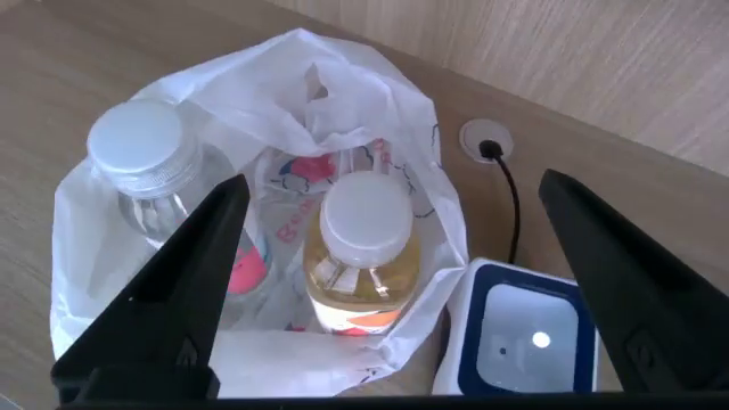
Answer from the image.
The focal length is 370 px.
How far from the camera would you say the bag at 341,79 is? Tell me briefly. Maybe 11.4 in.
What's the distance from my viewpoint to the scanner at 524,335? Tell me briefly. 9.2 in or so.
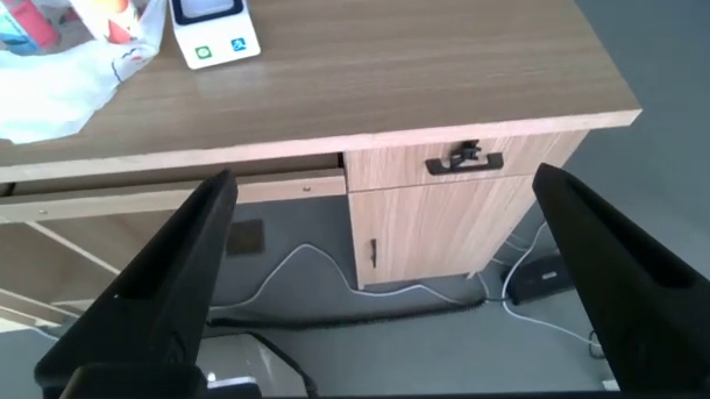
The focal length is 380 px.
How far from the camera would you say the handled drawer at 463,159 is? Tell me briefly. Maybe 19.7 in.
What's the distance from my viewpoint to the scanner at 215,26? Tell me briefly. 17.6 in or so.
